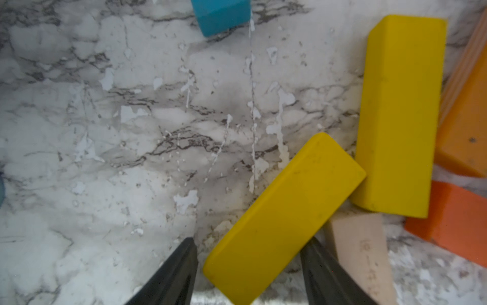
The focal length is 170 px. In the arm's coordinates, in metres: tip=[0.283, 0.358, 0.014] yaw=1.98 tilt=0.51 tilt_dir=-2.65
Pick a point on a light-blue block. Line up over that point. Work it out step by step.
Light-blue block: pixel (220, 15)
Going straight down, the gripper lands at: (245, 248)
Offset right in the picture ≈ -0.014 m
Offset up in the picture ≈ 0.116 m
Picture right, in the arm's axes = (cos(yaw), sin(yaw)) = (cos(1.98), sin(1.98)) = (-0.398, 0.917)
Picture up, in the arm's axes = (-sin(yaw), cos(yaw)) = (-0.917, -0.398)
Move = offset right × picture right + offset up × picture up = -0.014 × (-0.398, 0.917) + 0.116 × (-0.917, -0.398) = (-0.101, -0.059) m
Goal = tip + move = (0.283, 0.358) + (-0.101, -0.059) = (0.182, 0.299) m
Distance to move = √((-0.101)² + (-0.059)²) = 0.117 m
Lined up already (within 0.02 m)? 0.117 ≥ 0.02, so no
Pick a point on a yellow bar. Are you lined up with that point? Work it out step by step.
Yellow bar: pixel (398, 122)
Going straight down, the gripper lands at: (245, 248)
Offset right in the picture ≈ 0.076 m
Offset up in the picture ≈ 0.064 m
Picture right, in the arm's axes = (cos(yaw), sin(yaw)) = (cos(1.98), sin(1.98)) = (-0.398, 0.917)
Picture up, in the arm's axes = (-sin(yaw), cos(yaw)) = (-0.917, -0.398)
Move = offset right × picture right + offset up × picture up = 0.076 × (-0.398, 0.917) + 0.064 × (-0.917, -0.398) = (-0.089, 0.044) m
Goal = tip + move = (0.283, 0.358) + (-0.089, 0.044) = (0.194, 0.402) m
Distance to move = √((-0.089)² + 0.044²) = 0.099 m
Lined up (within 0.02 m)? 0.099 ≥ 0.02, so no
